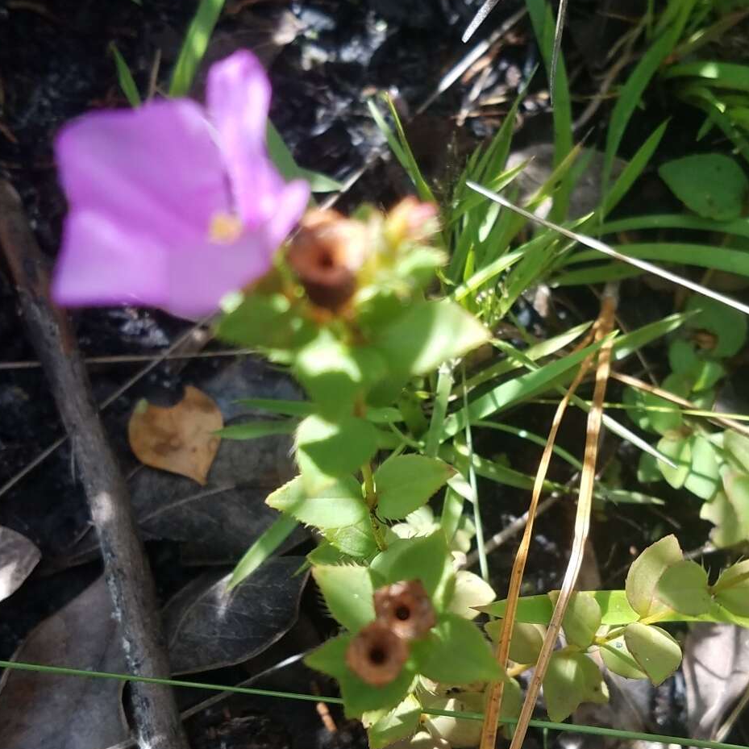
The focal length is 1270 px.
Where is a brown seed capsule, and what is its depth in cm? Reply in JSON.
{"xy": [328, 258], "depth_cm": 12.7}
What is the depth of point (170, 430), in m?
0.23
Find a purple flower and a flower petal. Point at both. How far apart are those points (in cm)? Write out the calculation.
Purple flower: pixel (175, 198), depth ~ 12.1 cm
Flower petal: pixel (244, 132), depth ~ 12.0 cm
Difference across the image ~ 0.9 cm
Depth difference = 12.1 - 12.0 = 0.1 cm
Straight-line distance = sqrt(difference across the image**2 + depth difference**2) = sqrt(0.9**2 + 0.1**2) = 0.9 cm
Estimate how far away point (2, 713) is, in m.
0.22
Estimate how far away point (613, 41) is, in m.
0.26
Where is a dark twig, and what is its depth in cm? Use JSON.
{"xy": [165, 725], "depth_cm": 20.5}
